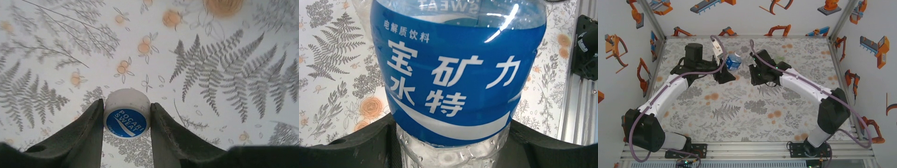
[request] How far are the tips of the gripper jaws from the small cap at pixel (126, 113)?
[reply] 1.4 cm.
